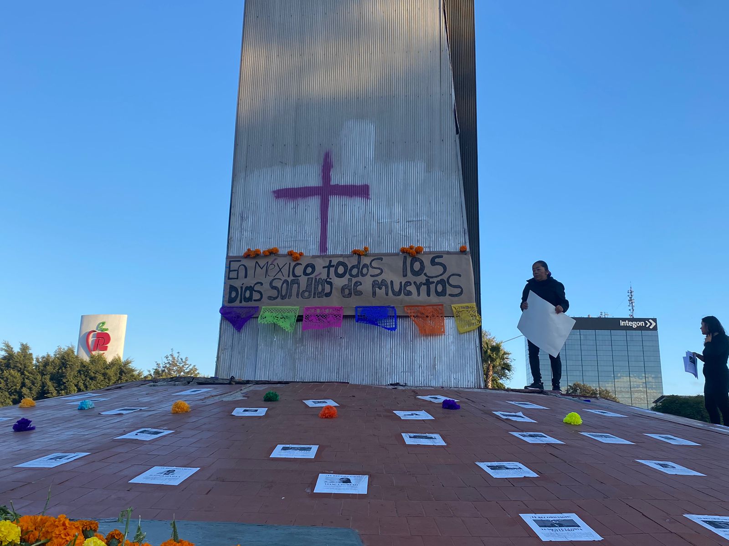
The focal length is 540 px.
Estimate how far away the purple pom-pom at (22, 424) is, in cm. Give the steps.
Edge pixels: (12, 429), (35, 426)
Real size ≈ 25.4 cm
Size in pixels = sqrt((35 - 12)^2 + (429 - 426)^2) = 23 px
Depth = focal length * real size / size in pixels = 540 * 25.4 / 23 = 596.3 cm
